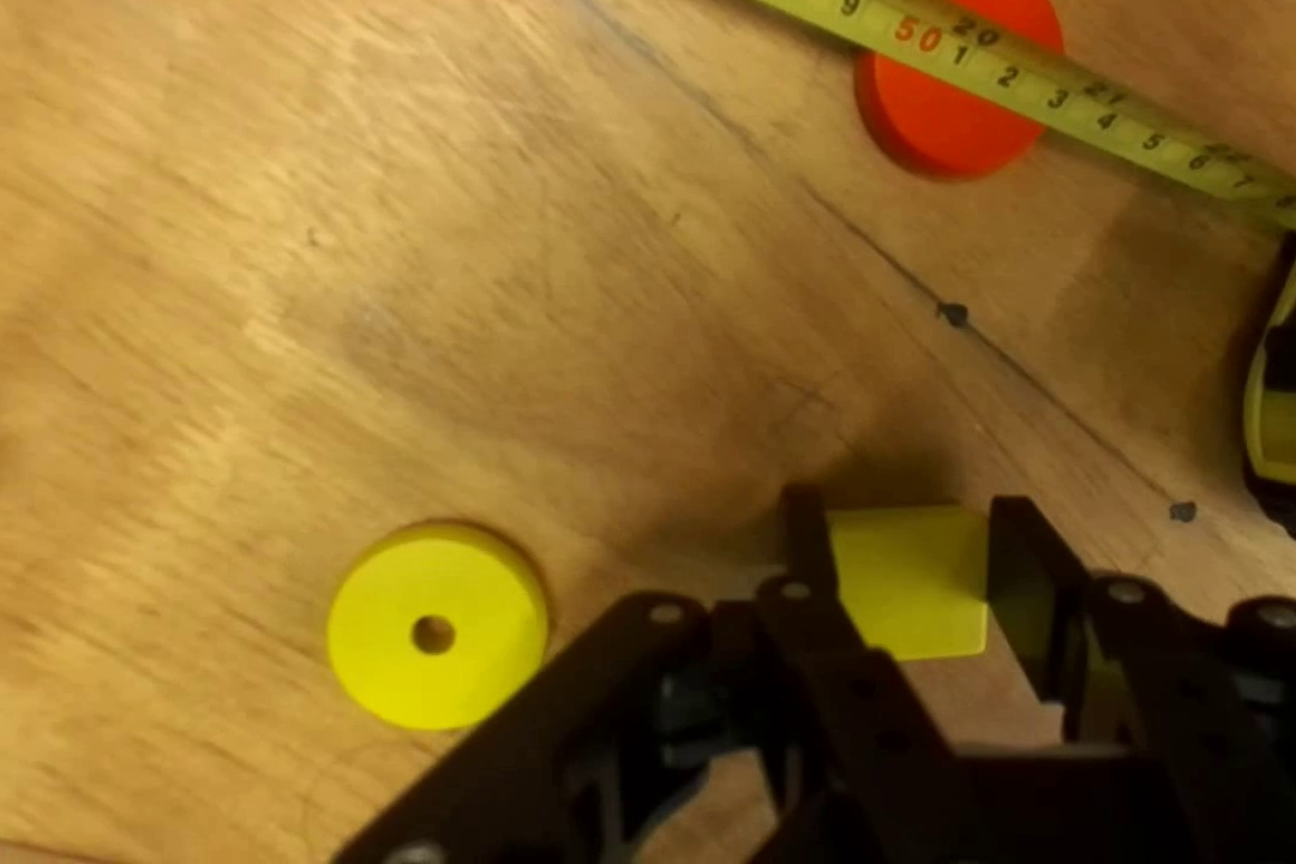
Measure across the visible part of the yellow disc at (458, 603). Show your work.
Real span ≈ 3.7 cm
Edge pixels: (360, 702), (514, 548)
Span in the image = √((514 - 360)² + (702 - 548)²) = 218 px
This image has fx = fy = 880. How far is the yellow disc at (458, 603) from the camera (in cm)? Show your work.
Distance from the camera = focal length × real span / span in the image = 880 × 3.7 / 218 = 14.9 cm
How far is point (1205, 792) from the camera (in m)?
0.080
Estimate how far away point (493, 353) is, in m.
0.156
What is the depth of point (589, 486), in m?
0.163
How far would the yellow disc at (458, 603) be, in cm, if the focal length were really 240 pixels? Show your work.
Distance from the camera = focal length × real span / span in the image = 240 × 3.7 / 218 = 4.1 cm
